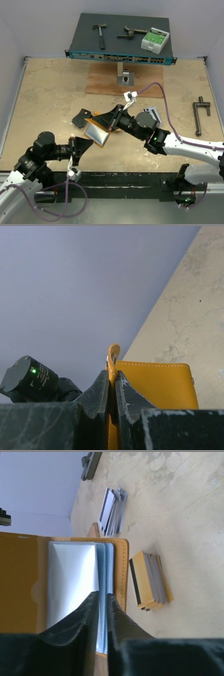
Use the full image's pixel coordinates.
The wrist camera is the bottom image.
[request] I need to know whether the card holder at pixel (x=1, y=582) is less than 5.6 centimetres from the hand's fingertips. (yes/no)
[reply] no
